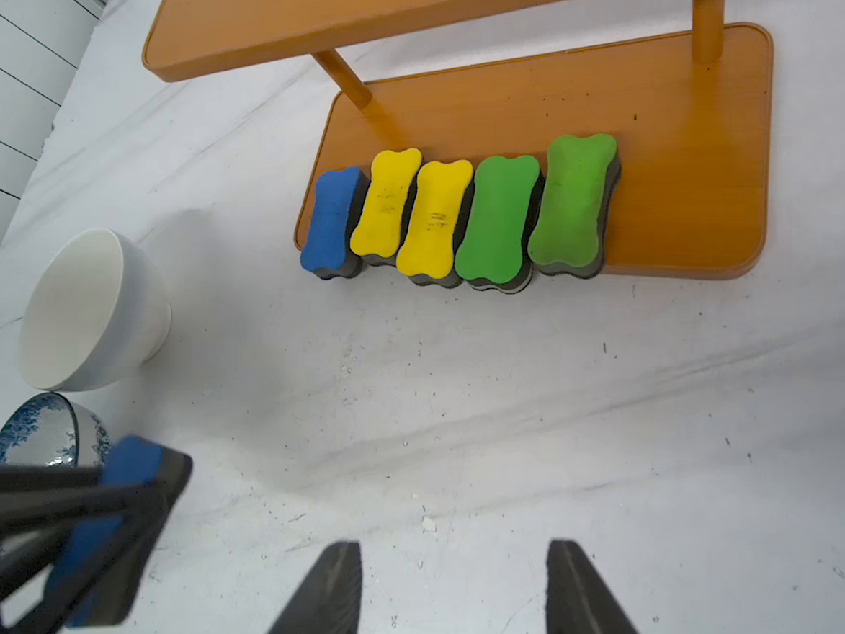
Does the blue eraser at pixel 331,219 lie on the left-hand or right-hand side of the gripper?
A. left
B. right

A. left

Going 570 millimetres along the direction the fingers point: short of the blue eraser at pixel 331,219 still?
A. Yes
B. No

B. No

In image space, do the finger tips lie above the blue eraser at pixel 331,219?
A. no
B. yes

A. no

